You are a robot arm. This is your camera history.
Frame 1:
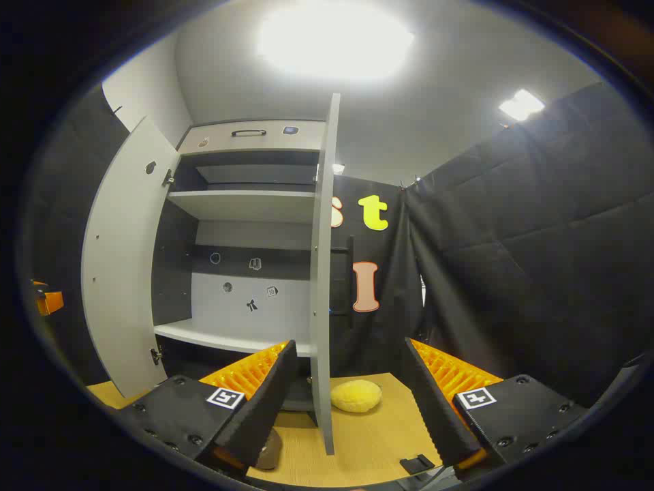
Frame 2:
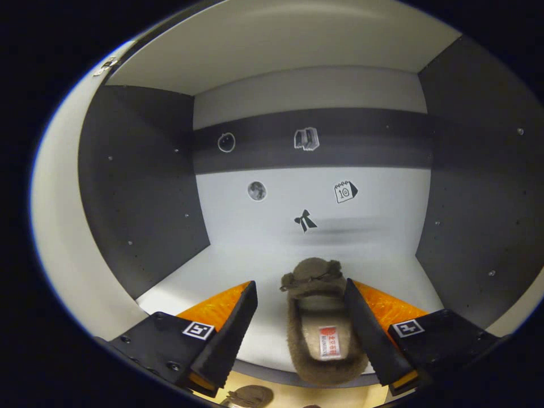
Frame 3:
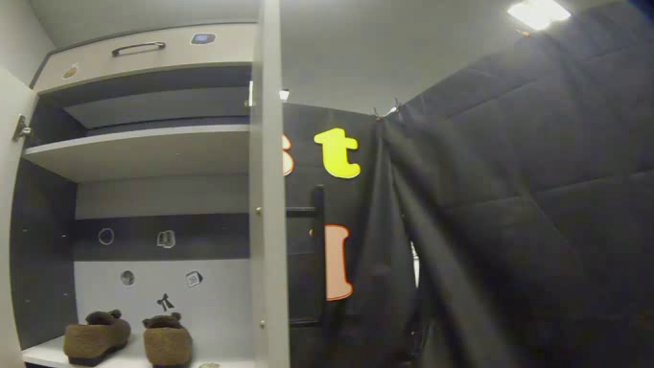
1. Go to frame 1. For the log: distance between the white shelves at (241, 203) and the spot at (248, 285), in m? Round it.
0.34
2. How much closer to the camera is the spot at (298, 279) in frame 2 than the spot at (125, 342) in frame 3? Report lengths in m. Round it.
0.25
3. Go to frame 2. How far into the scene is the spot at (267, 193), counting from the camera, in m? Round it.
0.36
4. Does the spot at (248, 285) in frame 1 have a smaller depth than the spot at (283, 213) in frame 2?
no
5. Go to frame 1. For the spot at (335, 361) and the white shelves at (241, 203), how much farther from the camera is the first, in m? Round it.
0.39
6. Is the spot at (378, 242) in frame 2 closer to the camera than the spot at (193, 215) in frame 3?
yes
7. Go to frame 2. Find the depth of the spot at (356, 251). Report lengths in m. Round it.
0.33
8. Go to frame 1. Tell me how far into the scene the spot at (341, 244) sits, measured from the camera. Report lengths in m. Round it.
1.20
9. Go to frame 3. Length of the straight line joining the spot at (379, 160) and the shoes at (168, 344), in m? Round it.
1.14
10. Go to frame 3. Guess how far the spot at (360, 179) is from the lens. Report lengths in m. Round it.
1.26
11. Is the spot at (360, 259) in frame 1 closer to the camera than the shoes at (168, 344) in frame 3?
no
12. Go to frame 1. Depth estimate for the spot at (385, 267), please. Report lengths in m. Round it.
1.20
